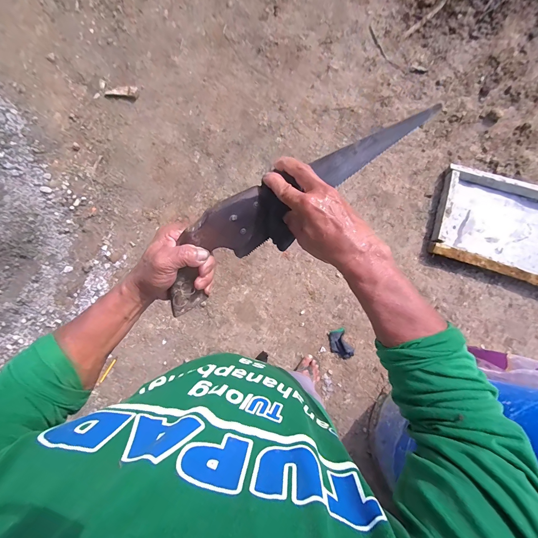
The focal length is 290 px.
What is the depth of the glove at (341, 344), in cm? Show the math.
Endpoints: (333, 330), (347, 359)
Real size ≈ 15.1 cm
Size in the image = √((347 − 333)² + (359 − 330)²) = 32 px
Depth = focal length × real size / size in the image = 290 × 15.1 / 32 = 136.8 cm
